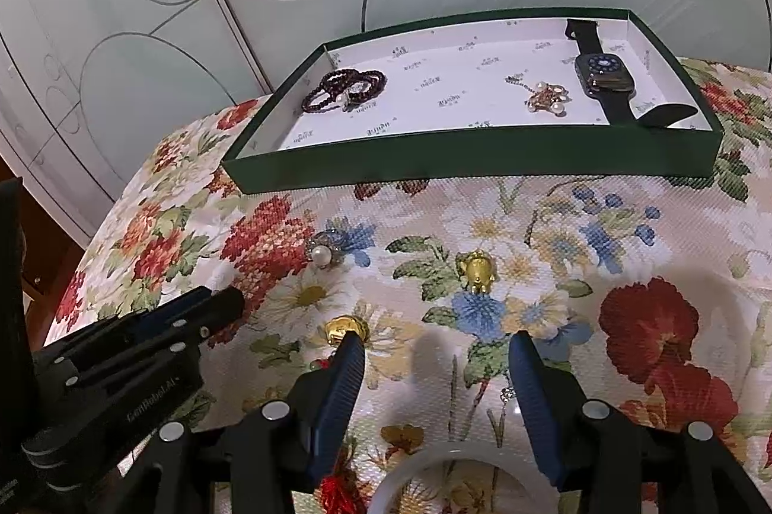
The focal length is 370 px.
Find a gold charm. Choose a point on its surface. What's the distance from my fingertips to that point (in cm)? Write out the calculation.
Where the fingertips would meet: at (440, 351), depth ~ 12.9 cm
Gold charm: at (475, 267), depth ~ 16.4 cm
Forward = object depth - fingertip depth = 16.4 - 12.9 = 3.5 cm
Right of the fingertips ~ 1.6 cm
Down from the fingertips ~ -2.9 cm
Total distance = sqrt(forward**2 + right**2 + down**2) = sqrt(3.5**2 + 1.6**2 + (-2.9)**2) = 4.8 cm
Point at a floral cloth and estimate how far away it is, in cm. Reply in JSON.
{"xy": [746, 299], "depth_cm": 12.5}
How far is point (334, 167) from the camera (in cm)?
21.5
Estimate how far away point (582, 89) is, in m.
0.239
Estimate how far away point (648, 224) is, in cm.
16.2
